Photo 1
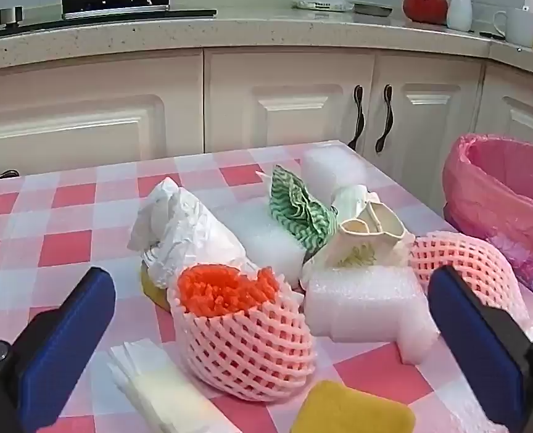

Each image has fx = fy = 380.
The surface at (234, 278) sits 23.4cm from the camera.
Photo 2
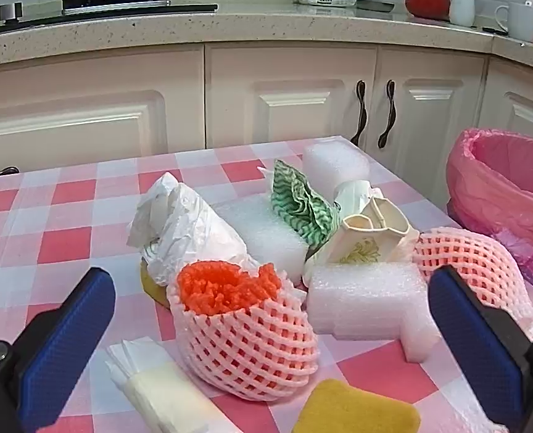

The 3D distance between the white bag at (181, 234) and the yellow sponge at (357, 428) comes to 16.5cm.
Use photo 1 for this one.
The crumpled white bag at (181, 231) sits 25.7cm from the camera.
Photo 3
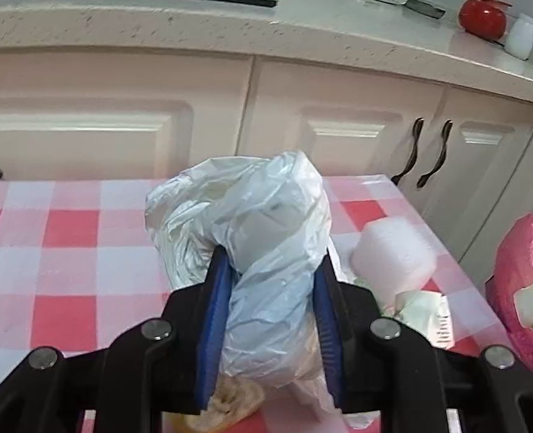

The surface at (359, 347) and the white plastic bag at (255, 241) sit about 4.6cm from each other.
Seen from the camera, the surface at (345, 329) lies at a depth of 8.3cm.
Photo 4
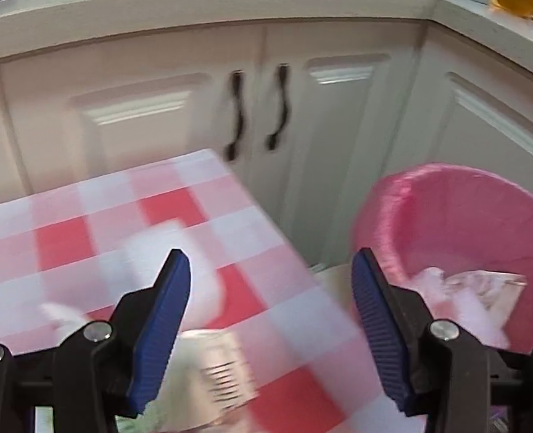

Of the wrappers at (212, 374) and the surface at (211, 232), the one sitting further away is the surface at (211, 232).
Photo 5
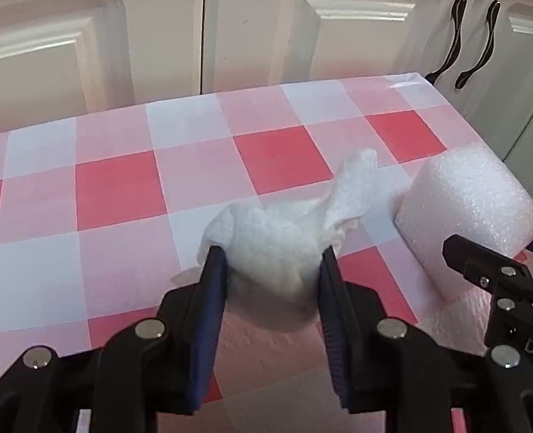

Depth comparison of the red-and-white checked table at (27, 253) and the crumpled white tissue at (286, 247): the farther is the red-and-white checked table.
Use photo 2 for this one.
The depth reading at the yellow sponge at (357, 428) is 18.6cm.
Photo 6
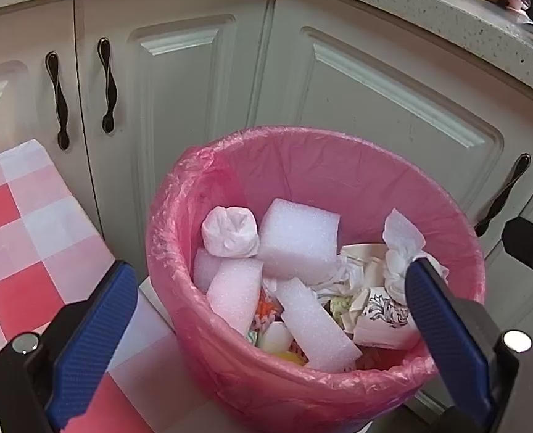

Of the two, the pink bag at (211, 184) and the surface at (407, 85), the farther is the surface at (407, 85).
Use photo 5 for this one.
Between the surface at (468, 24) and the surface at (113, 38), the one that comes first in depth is the surface at (113, 38).
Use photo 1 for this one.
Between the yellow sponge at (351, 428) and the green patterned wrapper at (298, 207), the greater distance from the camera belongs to the green patterned wrapper.
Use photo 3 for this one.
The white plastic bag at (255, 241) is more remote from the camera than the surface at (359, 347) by 3.3cm.
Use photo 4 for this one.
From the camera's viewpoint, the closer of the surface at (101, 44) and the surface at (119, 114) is the surface at (101, 44).
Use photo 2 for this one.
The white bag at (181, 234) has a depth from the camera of 25.1cm.
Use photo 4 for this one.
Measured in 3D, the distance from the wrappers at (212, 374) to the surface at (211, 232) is 16.7cm.
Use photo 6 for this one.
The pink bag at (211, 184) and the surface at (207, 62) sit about 28.5cm from each other.
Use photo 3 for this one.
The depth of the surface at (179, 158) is 45.0cm.
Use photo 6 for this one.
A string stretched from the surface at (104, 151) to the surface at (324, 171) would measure 30.2cm.
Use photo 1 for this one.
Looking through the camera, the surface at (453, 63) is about 64.4cm away.
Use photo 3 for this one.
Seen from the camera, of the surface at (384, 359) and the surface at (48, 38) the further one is the surface at (48, 38).
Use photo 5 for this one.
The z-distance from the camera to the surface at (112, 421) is 5.4cm.
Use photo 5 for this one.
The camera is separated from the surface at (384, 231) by 23.5cm.
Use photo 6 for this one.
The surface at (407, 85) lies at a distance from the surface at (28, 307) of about 46.2cm.
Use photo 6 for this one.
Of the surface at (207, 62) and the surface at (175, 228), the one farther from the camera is the surface at (207, 62).
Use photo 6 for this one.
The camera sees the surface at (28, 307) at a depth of 24.4cm.
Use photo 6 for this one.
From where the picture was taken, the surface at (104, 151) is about 47.8cm away.
